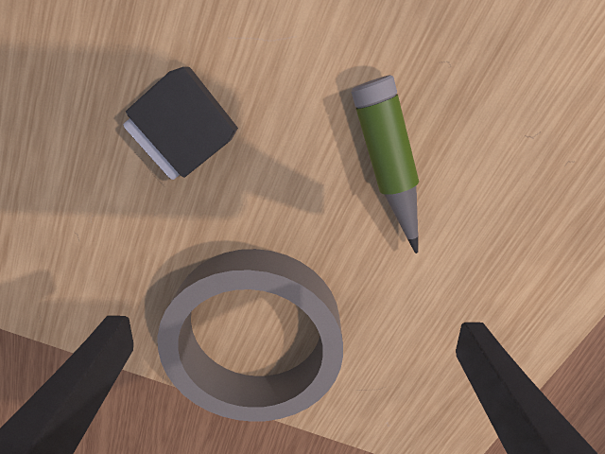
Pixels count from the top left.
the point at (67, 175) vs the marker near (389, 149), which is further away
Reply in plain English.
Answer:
That would be the point at (67, 175).
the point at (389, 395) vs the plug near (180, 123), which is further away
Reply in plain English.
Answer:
That would be the point at (389, 395).
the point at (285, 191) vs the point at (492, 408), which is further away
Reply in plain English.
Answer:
That would be the point at (285, 191).
